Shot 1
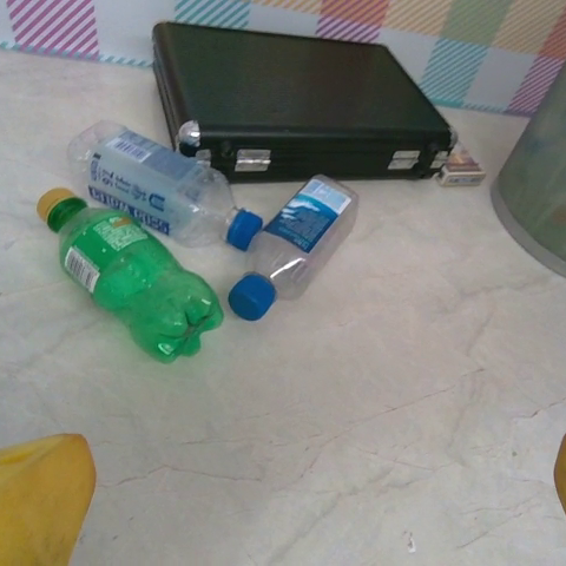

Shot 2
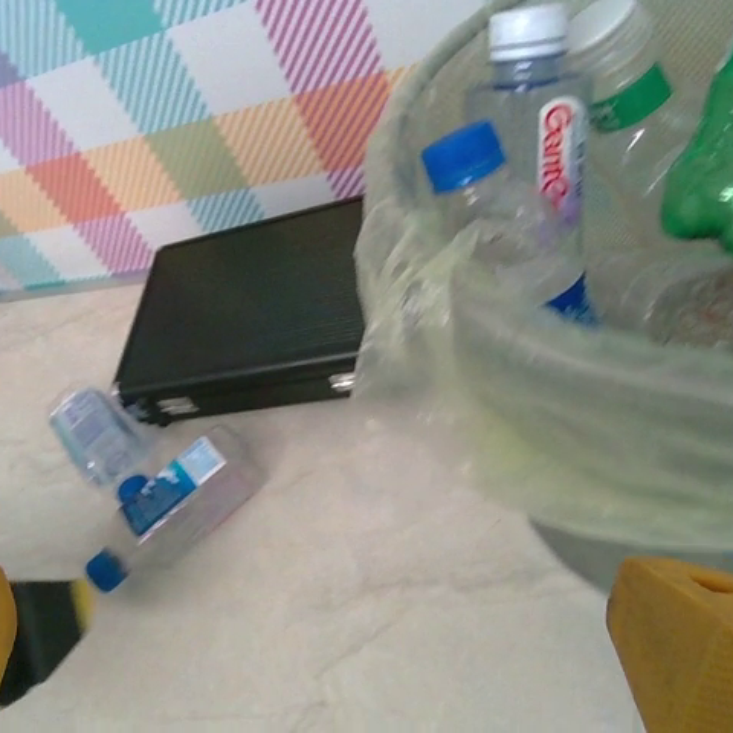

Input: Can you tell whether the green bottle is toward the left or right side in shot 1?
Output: left
